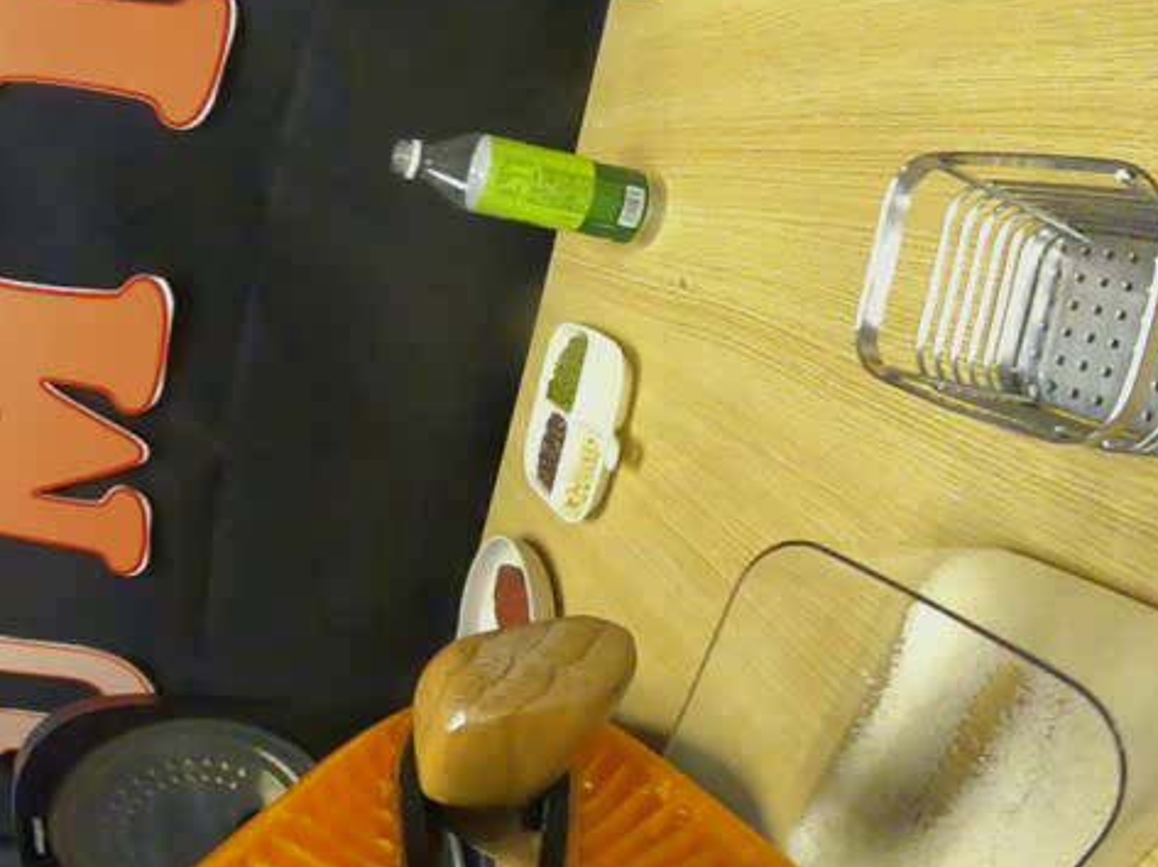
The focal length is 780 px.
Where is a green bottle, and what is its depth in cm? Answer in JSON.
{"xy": [495, 175], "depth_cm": 52.2}
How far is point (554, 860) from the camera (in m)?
0.079
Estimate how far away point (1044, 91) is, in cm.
24.0
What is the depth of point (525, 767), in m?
0.096
